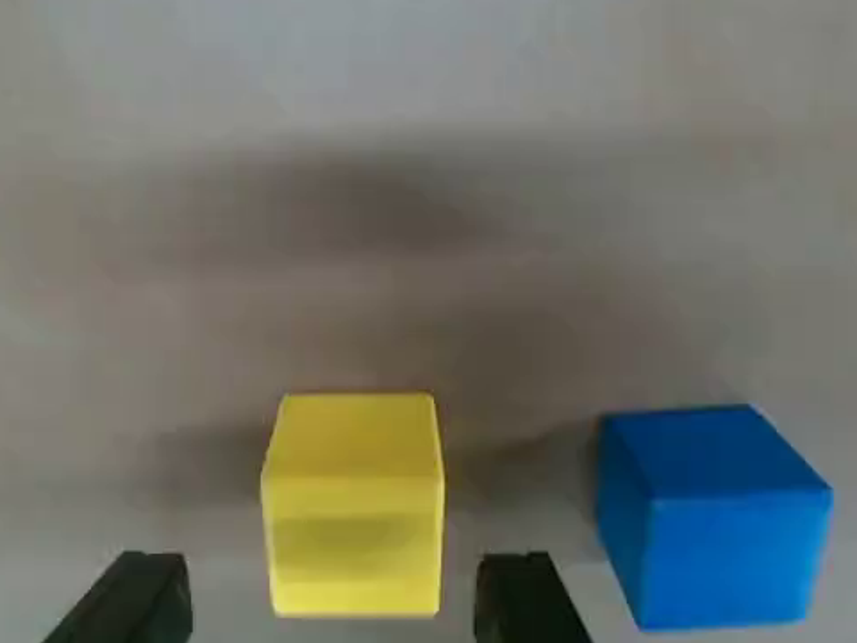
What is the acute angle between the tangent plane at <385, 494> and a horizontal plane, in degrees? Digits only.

4

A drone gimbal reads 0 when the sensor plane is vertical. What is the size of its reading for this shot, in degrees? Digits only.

68

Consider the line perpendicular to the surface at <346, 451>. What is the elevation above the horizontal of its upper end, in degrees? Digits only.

1

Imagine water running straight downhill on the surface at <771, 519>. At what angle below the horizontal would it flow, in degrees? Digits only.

2

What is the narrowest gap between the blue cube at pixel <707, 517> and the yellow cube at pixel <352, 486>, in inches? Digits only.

2.2

